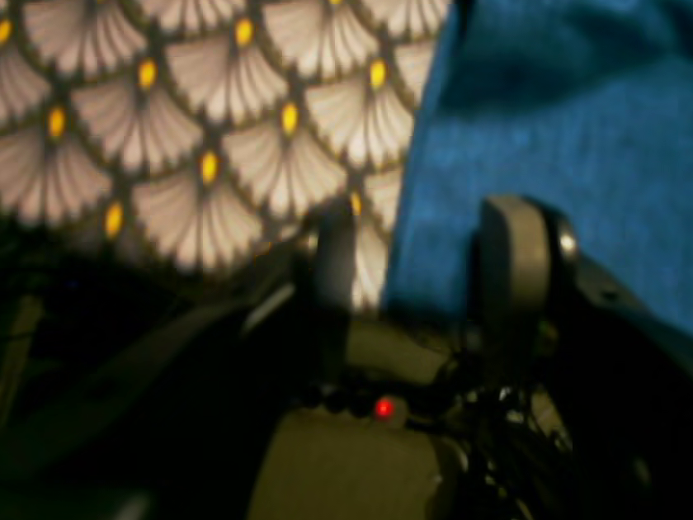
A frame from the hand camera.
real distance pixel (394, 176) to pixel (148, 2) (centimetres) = 8.4
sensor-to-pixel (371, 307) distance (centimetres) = 11.6
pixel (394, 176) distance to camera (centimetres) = 12.4
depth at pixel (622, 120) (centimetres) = 12.0
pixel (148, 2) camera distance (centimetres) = 13.4
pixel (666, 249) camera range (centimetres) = 11.5
